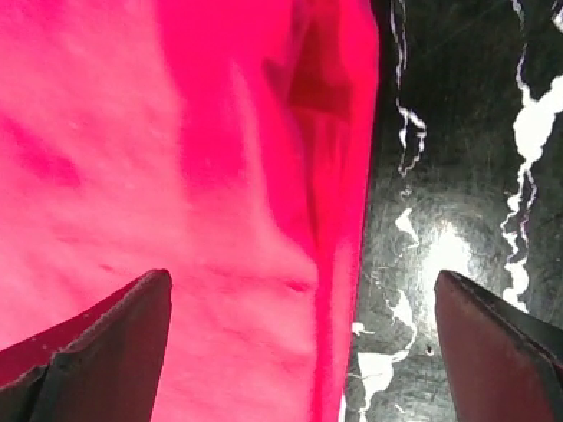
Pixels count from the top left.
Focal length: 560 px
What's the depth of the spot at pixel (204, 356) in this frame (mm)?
205 mm

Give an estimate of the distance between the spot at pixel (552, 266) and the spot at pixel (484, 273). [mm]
21 mm

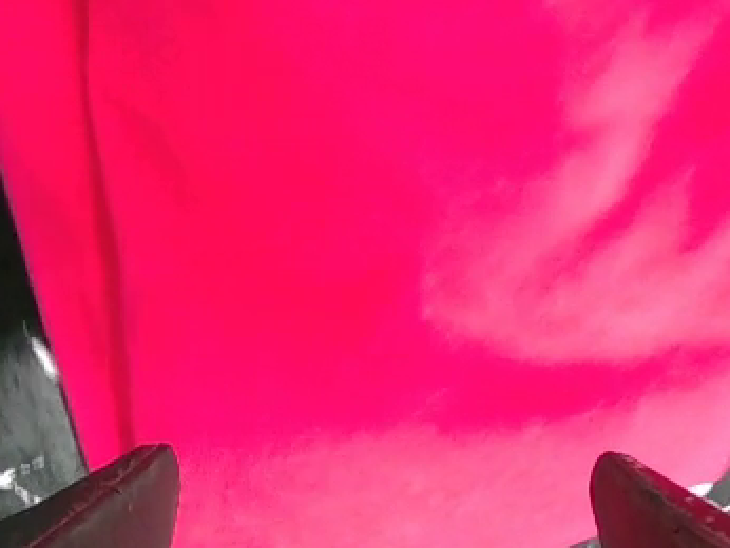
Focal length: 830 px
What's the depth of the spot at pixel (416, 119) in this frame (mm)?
169 mm

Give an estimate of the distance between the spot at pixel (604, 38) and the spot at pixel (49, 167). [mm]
119 mm

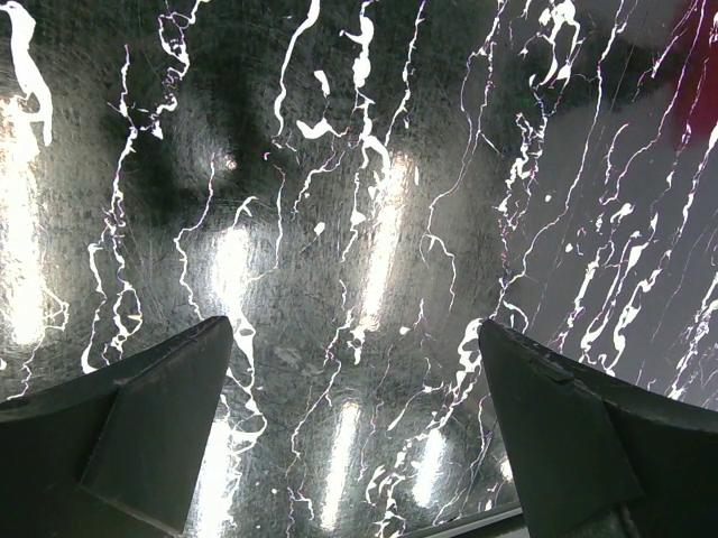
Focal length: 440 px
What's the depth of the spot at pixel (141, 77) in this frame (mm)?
165 mm

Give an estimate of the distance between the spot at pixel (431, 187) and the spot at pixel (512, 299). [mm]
112 mm

